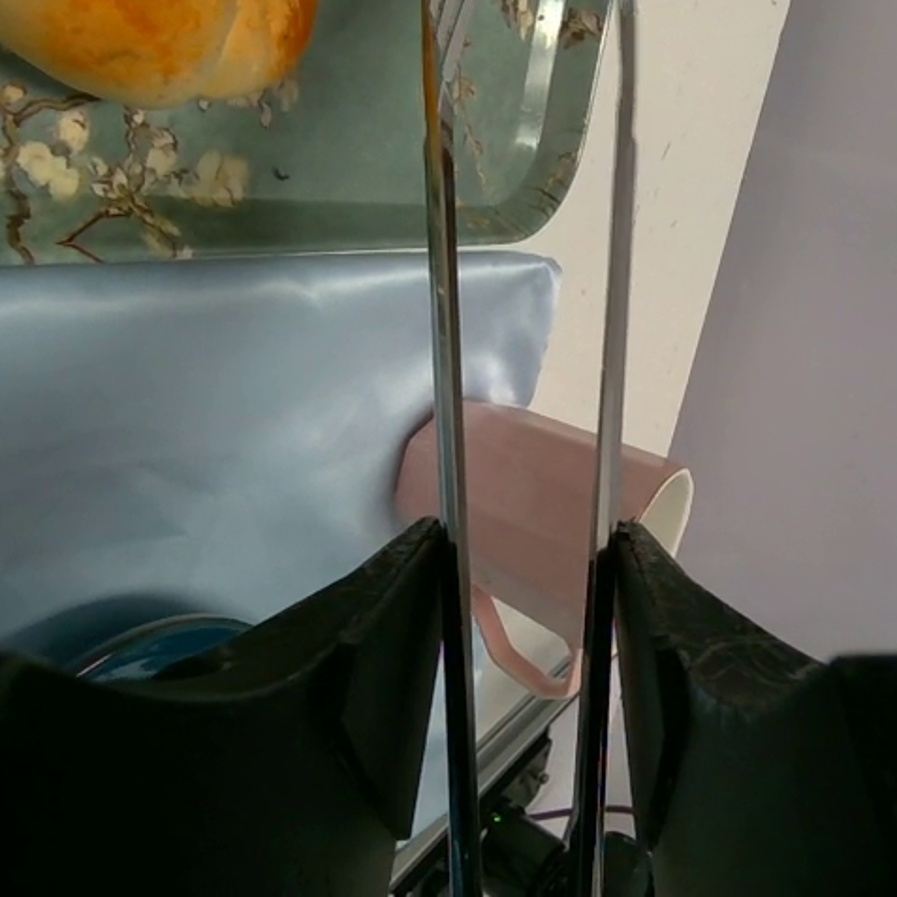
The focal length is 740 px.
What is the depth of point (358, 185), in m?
0.238
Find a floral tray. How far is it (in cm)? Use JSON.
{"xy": [299, 168], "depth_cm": 21.7}
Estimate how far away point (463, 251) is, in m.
0.300
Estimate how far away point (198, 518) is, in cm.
23.4
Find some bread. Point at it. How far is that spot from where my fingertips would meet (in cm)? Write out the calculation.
Where the fingertips would meet: pixel (529, 536), depth ≈ 14.9 cm
Bread: pixel (149, 51), depth ≈ 13.4 cm
Forward = object depth − fingertip depth = 13.4 − 14.9 = -1.5 cm
Right of the fingertips ≈ -6.9 cm
Down from the fingertips ≈ -9.0 cm
Straight-line distance = √(forward² + right² + down²) = √((-1.5)² + (-6.9)² + (-9.0)²) = 11.4 cm
